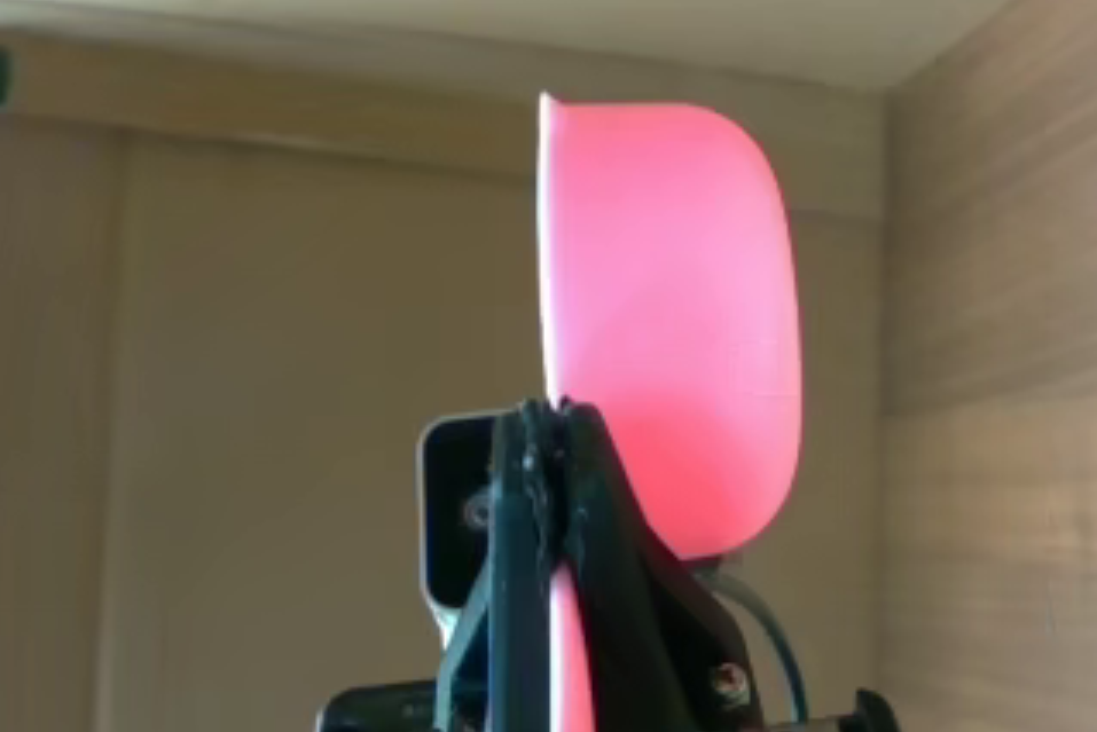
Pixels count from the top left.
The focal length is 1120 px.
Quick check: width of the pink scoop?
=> about 33 millimeters
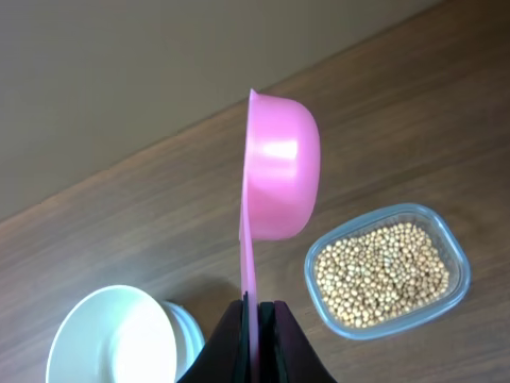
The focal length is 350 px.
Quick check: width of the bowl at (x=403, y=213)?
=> about 160 millimeters
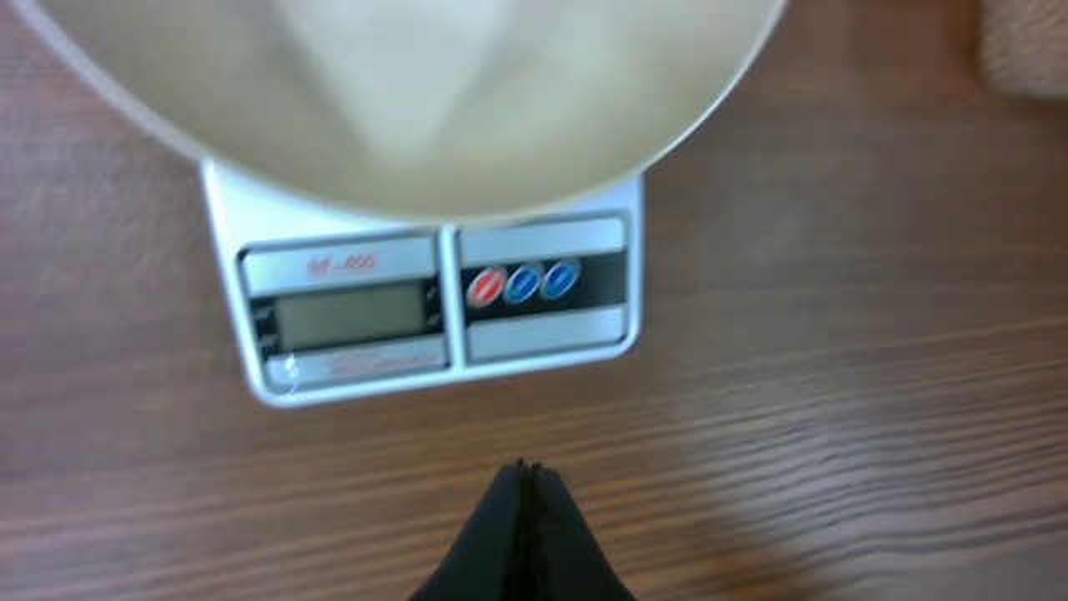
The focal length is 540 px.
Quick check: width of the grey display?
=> about 19 millimeters
